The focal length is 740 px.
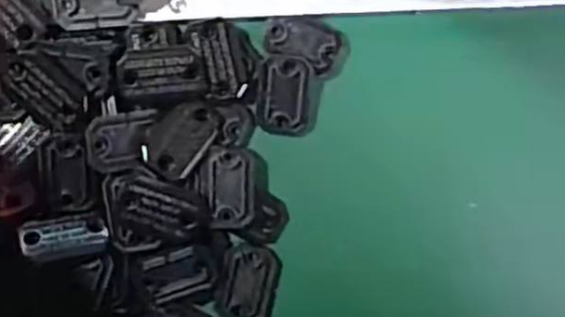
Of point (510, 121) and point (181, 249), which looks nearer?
point (181, 249)

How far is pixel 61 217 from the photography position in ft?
1.213

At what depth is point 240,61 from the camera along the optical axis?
1.215ft

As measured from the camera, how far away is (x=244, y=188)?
1.243 feet

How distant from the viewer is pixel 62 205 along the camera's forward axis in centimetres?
36.8

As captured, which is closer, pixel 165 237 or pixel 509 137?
pixel 165 237

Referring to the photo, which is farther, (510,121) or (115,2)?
(510,121)

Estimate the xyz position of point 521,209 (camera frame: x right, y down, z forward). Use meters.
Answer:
(0.151, 0.031, 0.470)

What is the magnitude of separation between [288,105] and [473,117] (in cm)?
15.7

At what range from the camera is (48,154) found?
36.0 centimetres

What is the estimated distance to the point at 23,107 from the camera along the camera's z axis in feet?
1.156

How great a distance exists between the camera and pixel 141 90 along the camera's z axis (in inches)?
14.18

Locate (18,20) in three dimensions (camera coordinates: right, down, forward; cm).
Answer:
(-12.7, -6.6, 34.9)

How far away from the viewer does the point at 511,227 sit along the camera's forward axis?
0.474 meters

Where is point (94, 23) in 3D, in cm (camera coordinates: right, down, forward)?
(-9.3, -6.7, 36.2)

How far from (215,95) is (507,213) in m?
0.216

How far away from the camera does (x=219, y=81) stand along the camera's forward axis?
369 millimetres

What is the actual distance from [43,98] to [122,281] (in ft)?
0.334

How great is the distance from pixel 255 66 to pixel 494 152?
0.611 feet

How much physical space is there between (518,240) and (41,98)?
0.992 ft
